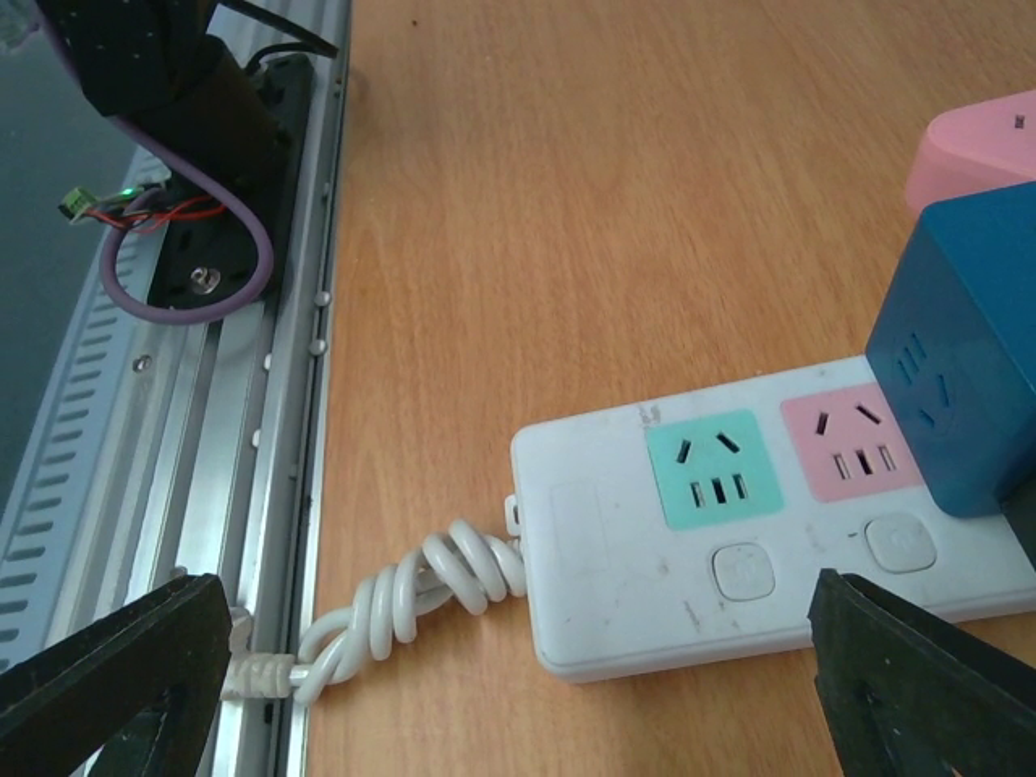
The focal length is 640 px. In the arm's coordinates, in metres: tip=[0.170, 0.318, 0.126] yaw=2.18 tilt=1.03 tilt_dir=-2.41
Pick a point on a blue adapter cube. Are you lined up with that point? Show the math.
Blue adapter cube: pixel (951, 347)
Where the gripper would land if lowered vertically: (595, 700)
Offset right in the image ≈ 0.094 m
Offset up in the image ≈ 0.065 m
Image right, in the arm's axes = (cos(yaw), sin(yaw)) = (cos(2.18), sin(2.18)) = (-0.572, 0.820)
Image up, in the arm's axes = (-sin(yaw), cos(yaw)) = (-0.820, -0.572)
Move = offset right × image right + offset up × image up = 0.094 × (-0.572, 0.820) + 0.065 × (-0.820, -0.572) = (-0.107, 0.040) m
Target = tip + move = (0.170, 0.318) + (-0.107, 0.040) = (0.063, 0.358) m
Length of the move = √((-0.107)² + 0.040²) = 0.114 m
Lined up (within 0.02 m)? 0.114 ≥ 0.02, so no
